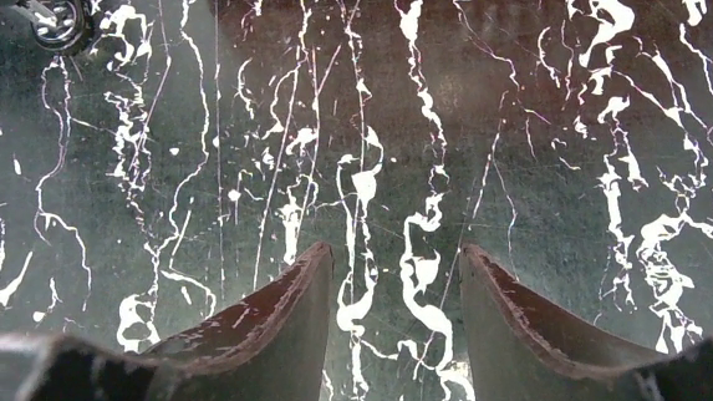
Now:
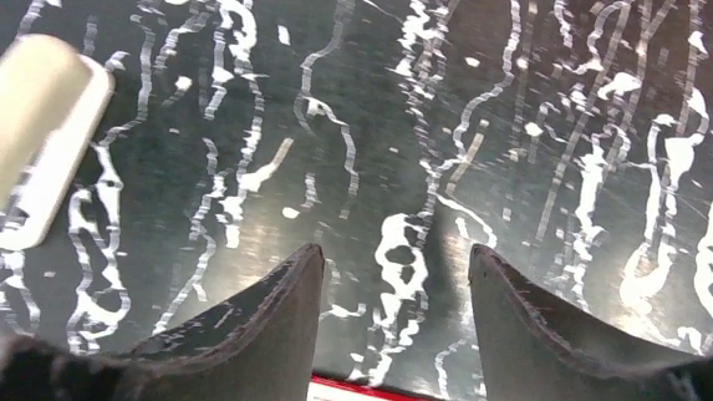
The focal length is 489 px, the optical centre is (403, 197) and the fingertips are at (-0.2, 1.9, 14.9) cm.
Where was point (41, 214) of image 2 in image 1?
out of view
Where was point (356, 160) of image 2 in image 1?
[88, 257]
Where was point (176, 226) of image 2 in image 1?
out of view
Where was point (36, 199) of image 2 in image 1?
out of view
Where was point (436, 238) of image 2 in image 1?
[164, 310]
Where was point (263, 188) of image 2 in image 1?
[12, 300]
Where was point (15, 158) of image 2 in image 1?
out of view
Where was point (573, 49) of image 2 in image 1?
[256, 119]
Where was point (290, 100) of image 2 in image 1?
[29, 219]
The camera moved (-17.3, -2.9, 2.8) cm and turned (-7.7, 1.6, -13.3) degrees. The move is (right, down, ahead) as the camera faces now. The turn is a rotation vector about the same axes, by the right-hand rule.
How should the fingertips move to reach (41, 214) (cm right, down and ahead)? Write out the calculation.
Same point in image 1: out of view, so can't triangulate
Depth: about 25.0 cm
Right of the camera: about -18.7 cm
Down from the camera: about 0.9 cm
From the fingertips = (right, down, depth) - fingertips = (-18.7, 0.9, 25.0) - (-0.2, 1.9, 14.9) = (-18.5, -1.0, 10.1) cm
Would closing now pinch that exact spot? no
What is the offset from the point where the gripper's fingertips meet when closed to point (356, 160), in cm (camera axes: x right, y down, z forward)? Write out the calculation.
Same point in image 1: (88, 257)
Lens distortion: small
With the camera's turn undone = (88, 257) rotated by (7.7, -1.6, 13.3) degrees = (70, 115)
Parallax in x = 70 - 356 = -286 px
Pixels from centre = 70 - 403 = -333 px
Depth = (focal length * move right - pixels from centre * move ahead) / parallax = (489 * (-17.3) - (-333) * 2.8) / (-286) = (-8459.7 - (-932.4)) / (-286) = -7527.3 / (-286) = 26.3 cm
Right of the camera = (x - centre x) * depth / focal length = (356 - 403) * 26.3 / 489 = -2.5 cm
Down from the camera = (y - centre y) * depth / focal length = (160 - 197) * 26.3 / 489 = -2.0 cm
From the fingertips = (right, down, depth) - fingertips = (-2.5, -2.0, 26.3) - (-0.2, 1.9, 14.9) = (-2.3, -3.9, 11.4) cm
Would closing now pinch that exact spot? no
